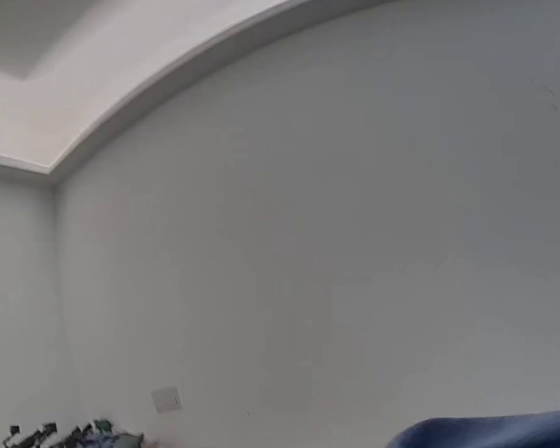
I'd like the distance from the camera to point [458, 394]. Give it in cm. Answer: Approximately 91.3 centimetres.
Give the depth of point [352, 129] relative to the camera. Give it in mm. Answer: 1236 millimetres, roughly.
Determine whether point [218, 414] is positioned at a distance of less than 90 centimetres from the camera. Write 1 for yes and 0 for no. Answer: 0
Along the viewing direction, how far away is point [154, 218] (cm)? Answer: I'd estimate 159.5 centimetres.
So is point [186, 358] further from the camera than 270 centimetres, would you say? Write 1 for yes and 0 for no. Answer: 0
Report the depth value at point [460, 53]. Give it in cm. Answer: That's 112.1 centimetres.
